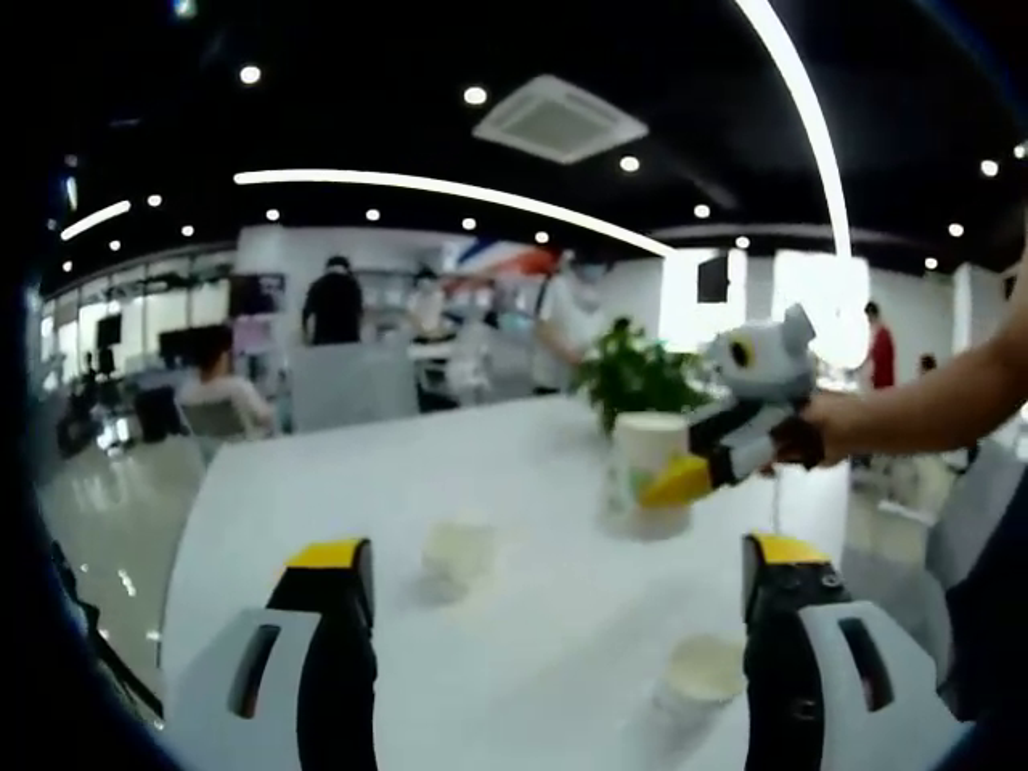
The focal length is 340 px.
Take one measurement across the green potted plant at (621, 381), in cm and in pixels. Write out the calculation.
Actual size ≈ 26.6 cm
Edge pixels: (588, 398), (680, 352)
Apparent size = √((680 − 588)² + (398 − 352)²) = 103 px
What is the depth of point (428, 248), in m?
4.783
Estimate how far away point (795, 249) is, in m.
4.019
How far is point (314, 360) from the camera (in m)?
0.897
